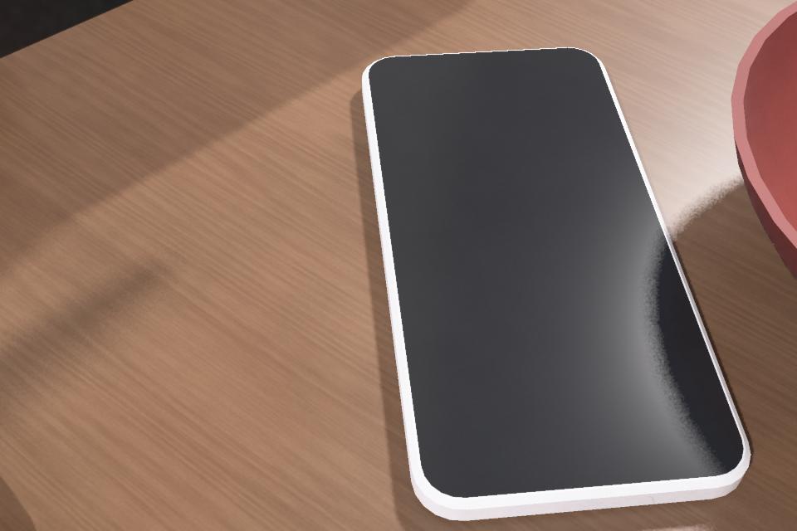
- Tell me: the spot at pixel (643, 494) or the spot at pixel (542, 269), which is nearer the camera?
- Of the spot at pixel (643, 494) and the spot at pixel (542, 269), the lower depth value goes to the spot at pixel (643, 494).
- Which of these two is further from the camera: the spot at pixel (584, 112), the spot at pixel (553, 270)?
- Looking at the spot at pixel (584, 112) and the spot at pixel (553, 270), the one further back is the spot at pixel (584, 112).
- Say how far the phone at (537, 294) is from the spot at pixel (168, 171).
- The phone at (537, 294) and the spot at pixel (168, 171) are 0.114 meters apart.
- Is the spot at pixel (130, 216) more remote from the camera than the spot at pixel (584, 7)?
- No
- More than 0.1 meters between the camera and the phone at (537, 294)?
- Yes
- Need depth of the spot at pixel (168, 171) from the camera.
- The spot at pixel (168, 171) sits 0.295 meters from the camera.
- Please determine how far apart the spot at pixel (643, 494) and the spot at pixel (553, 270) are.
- The estimated distance from the spot at pixel (553, 270) to the spot at pixel (643, 494) is 0.064 meters.
